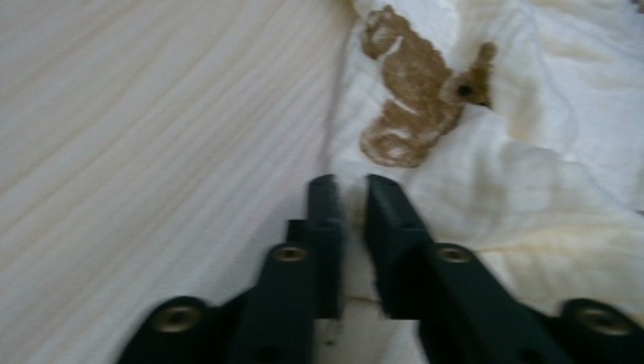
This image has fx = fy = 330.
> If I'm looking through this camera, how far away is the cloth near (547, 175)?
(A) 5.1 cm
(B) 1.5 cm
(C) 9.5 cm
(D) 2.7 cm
(C) 9.5 cm
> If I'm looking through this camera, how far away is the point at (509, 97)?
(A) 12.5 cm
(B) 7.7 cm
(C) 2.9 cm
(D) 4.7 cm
(A) 12.5 cm
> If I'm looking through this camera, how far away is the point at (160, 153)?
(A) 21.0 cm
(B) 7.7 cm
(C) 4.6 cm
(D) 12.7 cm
(D) 12.7 cm
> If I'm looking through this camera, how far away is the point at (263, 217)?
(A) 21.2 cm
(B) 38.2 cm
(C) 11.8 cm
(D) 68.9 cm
(C) 11.8 cm
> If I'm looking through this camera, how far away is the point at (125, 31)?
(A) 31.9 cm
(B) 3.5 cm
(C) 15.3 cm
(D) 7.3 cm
(C) 15.3 cm
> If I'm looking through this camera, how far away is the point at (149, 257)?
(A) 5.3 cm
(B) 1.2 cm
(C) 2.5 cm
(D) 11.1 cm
(D) 11.1 cm
